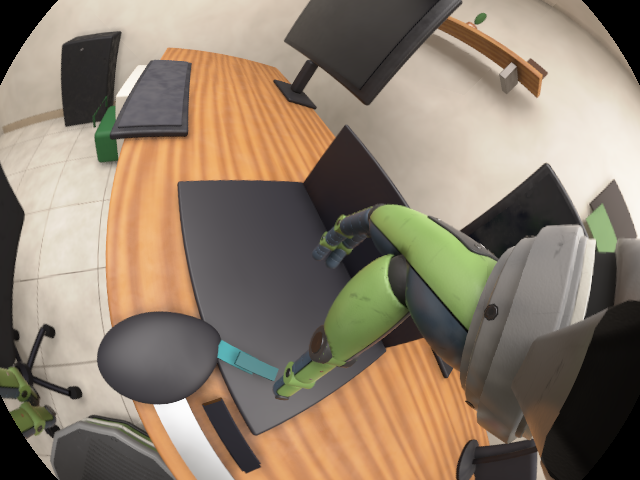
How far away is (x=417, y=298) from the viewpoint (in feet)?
0.207

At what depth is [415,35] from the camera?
1.408 feet

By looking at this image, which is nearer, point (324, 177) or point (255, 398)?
point (255, 398)

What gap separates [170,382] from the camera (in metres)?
0.179

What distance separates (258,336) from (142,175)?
39.4cm

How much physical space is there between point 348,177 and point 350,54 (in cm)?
65.9

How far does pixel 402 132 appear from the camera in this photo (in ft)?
4.260

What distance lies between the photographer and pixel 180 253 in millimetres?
307

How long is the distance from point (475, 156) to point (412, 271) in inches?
53.12

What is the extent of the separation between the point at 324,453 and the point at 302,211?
504 millimetres

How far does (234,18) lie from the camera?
993 millimetres

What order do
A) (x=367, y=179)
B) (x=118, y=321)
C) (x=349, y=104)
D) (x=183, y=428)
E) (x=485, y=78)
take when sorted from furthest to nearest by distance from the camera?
(x=349, y=104) → (x=485, y=78) → (x=367, y=179) → (x=118, y=321) → (x=183, y=428)

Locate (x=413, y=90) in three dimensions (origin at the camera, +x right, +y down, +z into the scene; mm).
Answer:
(659, -1053, 1152)

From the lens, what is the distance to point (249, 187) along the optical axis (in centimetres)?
44.7

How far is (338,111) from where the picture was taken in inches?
66.97

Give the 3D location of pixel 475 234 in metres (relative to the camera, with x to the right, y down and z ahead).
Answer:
(0.383, -0.014, 0.431)

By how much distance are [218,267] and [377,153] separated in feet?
4.873

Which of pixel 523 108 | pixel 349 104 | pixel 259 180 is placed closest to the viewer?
pixel 259 180

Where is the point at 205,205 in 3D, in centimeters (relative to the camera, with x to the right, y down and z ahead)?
(-21.7, -6.5, 36.3)

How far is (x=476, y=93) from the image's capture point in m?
0.838

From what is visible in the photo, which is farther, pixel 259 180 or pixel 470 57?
pixel 470 57

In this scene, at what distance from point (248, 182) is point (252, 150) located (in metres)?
0.154

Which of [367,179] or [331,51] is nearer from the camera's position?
[367,179]
